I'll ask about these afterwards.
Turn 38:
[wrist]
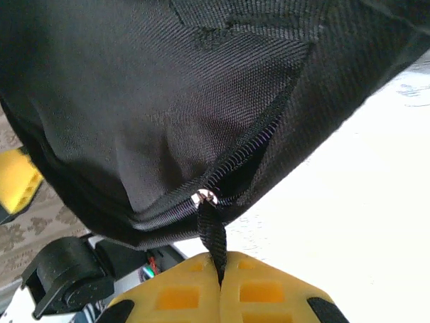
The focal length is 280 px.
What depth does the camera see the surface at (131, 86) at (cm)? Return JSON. {"estimate_cm": 16.5}
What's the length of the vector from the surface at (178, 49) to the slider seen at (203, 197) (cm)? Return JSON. {"estimate_cm": 7.2}
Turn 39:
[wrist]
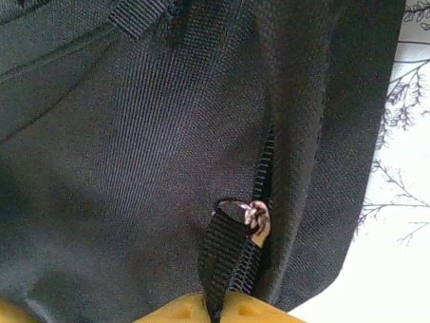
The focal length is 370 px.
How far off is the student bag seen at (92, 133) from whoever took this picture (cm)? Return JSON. {"estimate_cm": 16.4}
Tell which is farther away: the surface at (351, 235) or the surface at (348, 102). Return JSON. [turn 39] {"estimate": "surface at (351, 235)"}
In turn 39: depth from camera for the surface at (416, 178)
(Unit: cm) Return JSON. {"estimate_cm": 15.8}
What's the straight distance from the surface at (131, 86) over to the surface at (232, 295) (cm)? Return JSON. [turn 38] {"estimate_cm": 13.7}
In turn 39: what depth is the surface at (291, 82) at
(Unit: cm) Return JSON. {"estimate_cm": 9.0}
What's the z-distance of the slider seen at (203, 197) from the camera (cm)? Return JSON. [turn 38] {"estimate_cm": 11.8}
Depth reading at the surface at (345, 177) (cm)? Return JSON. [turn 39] {"estimate_cm": 15.4}
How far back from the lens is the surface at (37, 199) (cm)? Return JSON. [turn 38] {"estimate_cm": 60.9}
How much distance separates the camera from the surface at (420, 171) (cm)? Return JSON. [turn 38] {"estimate_cm": 14.0}
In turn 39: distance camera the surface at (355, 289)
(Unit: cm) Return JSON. {"estimate_cm": 19.4}
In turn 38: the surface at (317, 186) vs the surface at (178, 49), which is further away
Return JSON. {"estimate": "surface at (317, 186)"}
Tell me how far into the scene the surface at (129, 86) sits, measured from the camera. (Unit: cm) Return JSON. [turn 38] {"estimate_cm": 16.6}
